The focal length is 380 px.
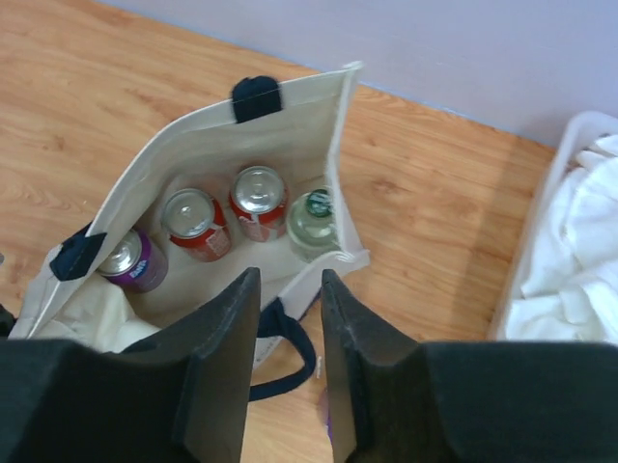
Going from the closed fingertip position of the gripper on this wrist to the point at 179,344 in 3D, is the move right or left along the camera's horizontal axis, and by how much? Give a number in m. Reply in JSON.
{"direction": "left", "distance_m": 0.019}

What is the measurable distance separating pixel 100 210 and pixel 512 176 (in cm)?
53.4

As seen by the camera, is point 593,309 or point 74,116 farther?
point 74,116

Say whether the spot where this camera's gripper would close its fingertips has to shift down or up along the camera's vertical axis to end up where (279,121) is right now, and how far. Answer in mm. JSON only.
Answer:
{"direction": "up", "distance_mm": 107}

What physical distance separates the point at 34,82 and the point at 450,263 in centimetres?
65.1

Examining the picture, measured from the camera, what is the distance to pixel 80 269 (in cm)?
27.1

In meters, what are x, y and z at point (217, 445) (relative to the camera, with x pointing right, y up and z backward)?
(-0.019, -0.046, -0.079)

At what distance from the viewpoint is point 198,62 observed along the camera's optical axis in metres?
0.570

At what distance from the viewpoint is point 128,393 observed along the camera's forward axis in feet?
0.144

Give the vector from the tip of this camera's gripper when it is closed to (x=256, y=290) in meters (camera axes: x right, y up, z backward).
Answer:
(-0.010, -0.001, 0.022)

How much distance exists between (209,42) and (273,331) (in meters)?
0.500

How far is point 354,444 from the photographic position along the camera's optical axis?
0.209ft

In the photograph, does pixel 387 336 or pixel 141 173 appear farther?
pixel 141 173

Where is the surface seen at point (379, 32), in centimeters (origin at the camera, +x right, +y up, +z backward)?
(9.3, 24.9, -47.3)

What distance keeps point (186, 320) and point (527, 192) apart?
0.575m

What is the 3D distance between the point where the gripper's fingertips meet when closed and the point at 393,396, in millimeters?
109

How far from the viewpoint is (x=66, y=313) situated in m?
0.303

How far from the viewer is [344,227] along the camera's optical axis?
0.858 ft

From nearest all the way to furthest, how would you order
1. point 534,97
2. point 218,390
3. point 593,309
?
1. point 218,390
2. point 593,309
3. point 534,97

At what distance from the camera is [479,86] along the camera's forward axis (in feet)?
1.650

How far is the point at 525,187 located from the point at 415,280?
22.1 centimetres

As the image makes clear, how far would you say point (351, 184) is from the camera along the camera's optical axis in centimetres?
53.0

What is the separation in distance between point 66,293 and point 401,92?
0.500m

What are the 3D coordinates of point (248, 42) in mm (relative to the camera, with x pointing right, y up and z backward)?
(-88, 285, -571)

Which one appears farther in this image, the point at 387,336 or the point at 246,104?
the point at 246,104

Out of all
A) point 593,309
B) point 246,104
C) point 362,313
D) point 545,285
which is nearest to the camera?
point 362,313

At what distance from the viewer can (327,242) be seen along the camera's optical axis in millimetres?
382
